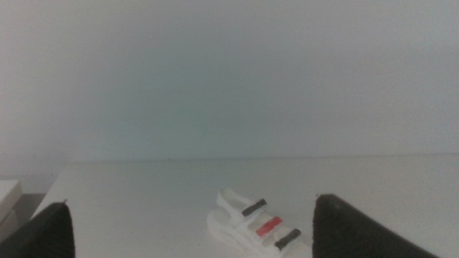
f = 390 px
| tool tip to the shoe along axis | 22.4 cm |
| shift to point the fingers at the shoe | right by 7.6 cm; down by 18.5 cm |
